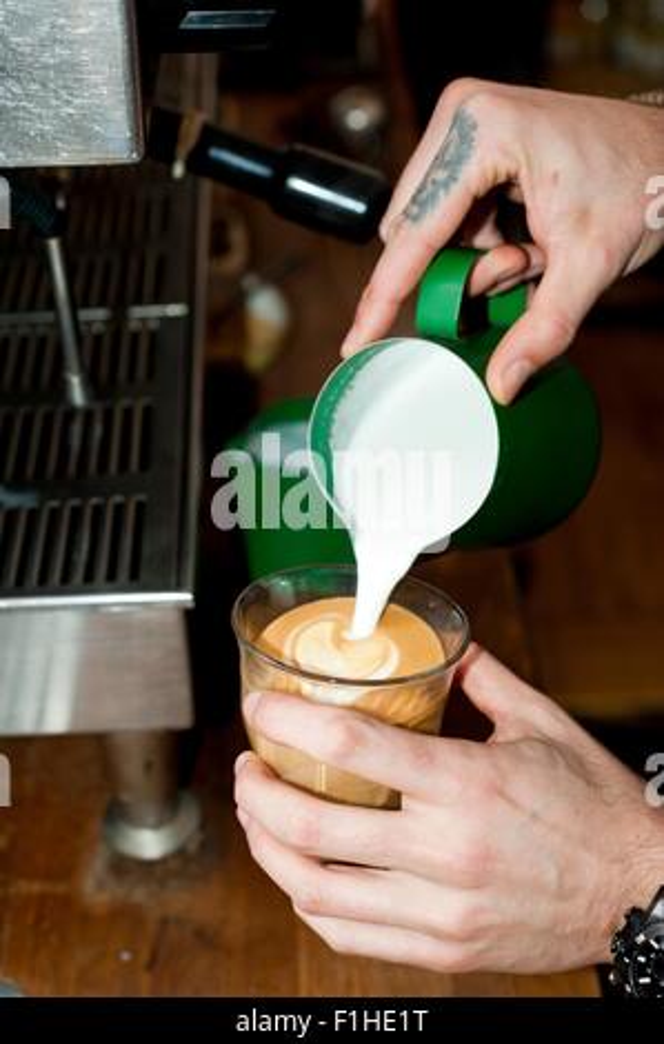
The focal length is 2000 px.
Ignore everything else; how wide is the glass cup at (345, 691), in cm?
8.4 cm
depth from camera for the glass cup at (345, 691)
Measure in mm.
Somewhere near 668 mm.
